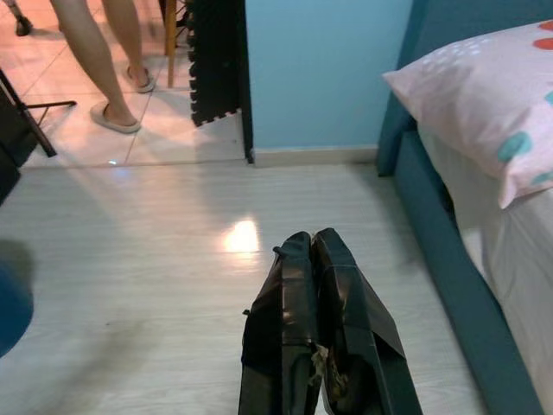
[request] distance the point at (530, 38) and the point at (143, 95)
Give it in millimeters. Number only.
[reply] 1288
[request] What's the camera depth reading for the point at (206, 129) in millimeters? Number only.
[reply] 1281
[request] Next, the distance between the point at (382, 122) and the point at (57, 265). Give it in millimeters. Number only.
[reply] 968
[request] I want to know how far the point at (143, 95) is from the camera. Give it in millimeters. Number only.
[reply] 1429
[request] depth of the point at (75, 20)
Give it in millimeters. Number only.
[reply] 1005
[request] Length of the straight line joining the point at (75, 20) and the point at (206, 129) in millimeters? Number only.
[reply] 488
[request] camera to the point at (530, 38) distance pls
Give it in millimeters. Number only.
[reply] 572
[request] What is the depth value of the point at (57, 265) in millimeters? Number only.
[reply] 900
